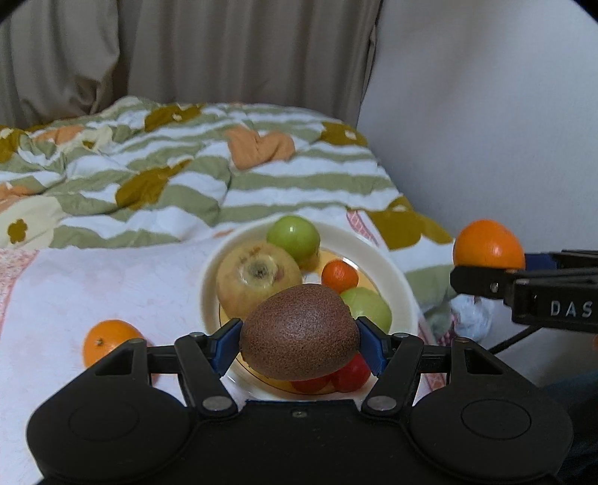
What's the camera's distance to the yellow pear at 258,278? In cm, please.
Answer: Somewhere near 20.8 cm.
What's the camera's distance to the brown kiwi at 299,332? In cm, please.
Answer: Somewhere near 12.6 cm.
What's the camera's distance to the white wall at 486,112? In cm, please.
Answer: Somewhere near 55.0 cm.
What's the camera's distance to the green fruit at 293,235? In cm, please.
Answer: Somewhere near 25.8 cm.
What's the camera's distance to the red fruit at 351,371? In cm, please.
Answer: Somewhere near 19.9 cm.
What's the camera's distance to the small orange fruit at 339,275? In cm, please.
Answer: Somewhere near 25.9 cm.
